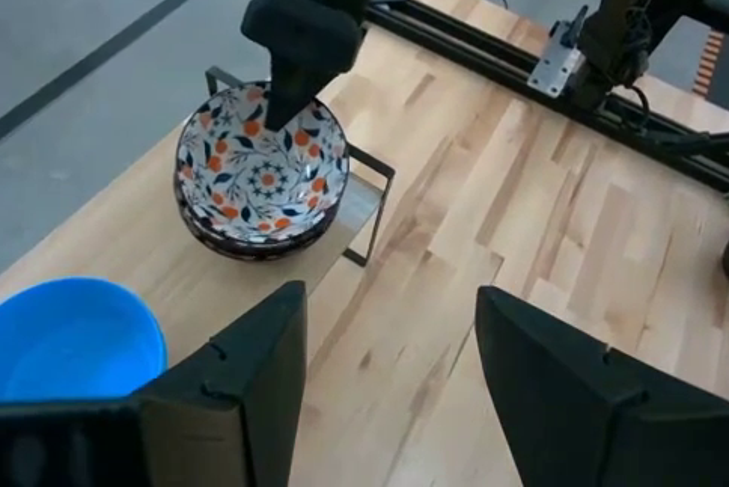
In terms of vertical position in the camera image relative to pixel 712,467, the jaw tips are further up.
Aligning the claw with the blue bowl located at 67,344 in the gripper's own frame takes 8 inches left and 5 inches down.
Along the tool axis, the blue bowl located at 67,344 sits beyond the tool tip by 7 inches.
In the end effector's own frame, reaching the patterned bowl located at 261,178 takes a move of 3 inches left, 2 inches down and 11 inches forward.
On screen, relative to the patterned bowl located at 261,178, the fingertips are lower.
